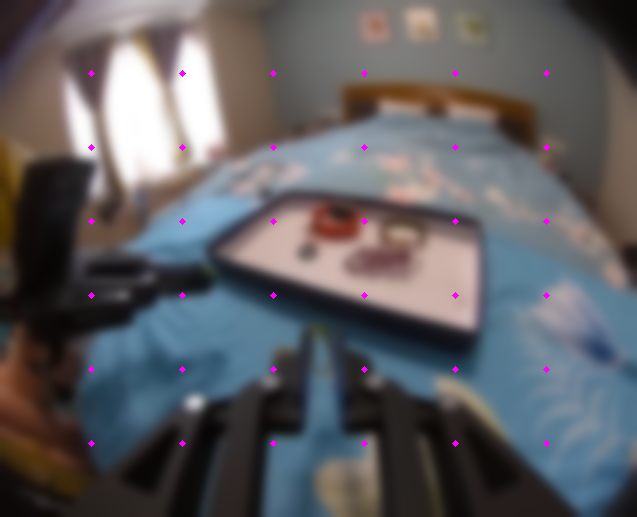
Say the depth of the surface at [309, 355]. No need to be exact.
10 centimeters.
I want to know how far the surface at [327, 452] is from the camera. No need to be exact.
13 centimeters.
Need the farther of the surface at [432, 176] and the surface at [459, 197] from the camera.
The surface at [432, 176].
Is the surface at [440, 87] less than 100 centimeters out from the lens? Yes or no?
No.
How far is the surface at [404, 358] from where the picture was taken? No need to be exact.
17 centimeters.
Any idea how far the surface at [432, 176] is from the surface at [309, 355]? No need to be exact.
77 centimeters.
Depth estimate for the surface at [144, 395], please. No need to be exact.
16 centimeters.
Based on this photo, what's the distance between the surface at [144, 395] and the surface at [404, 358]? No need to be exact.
23 centimeters.
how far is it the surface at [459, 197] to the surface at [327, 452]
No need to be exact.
63 centimeters.
